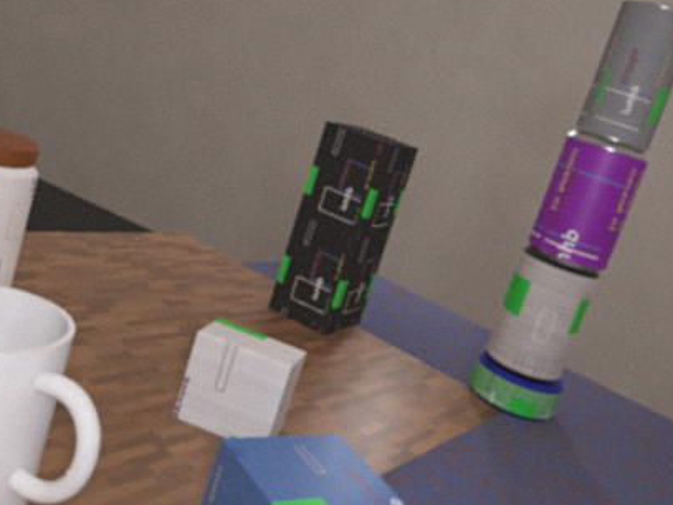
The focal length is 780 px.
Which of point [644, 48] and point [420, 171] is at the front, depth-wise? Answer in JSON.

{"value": "point [644, 48]"}

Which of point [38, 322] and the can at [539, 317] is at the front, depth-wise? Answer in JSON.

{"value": "point [38, 322]"}

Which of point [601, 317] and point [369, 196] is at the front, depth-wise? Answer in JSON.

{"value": "point [369, 196]"}

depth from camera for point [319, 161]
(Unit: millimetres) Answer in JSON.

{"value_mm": 737}

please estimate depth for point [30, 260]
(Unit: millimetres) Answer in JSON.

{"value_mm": 706}

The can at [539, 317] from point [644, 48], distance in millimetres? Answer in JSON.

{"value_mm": 243}

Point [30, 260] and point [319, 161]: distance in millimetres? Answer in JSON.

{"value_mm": 268}

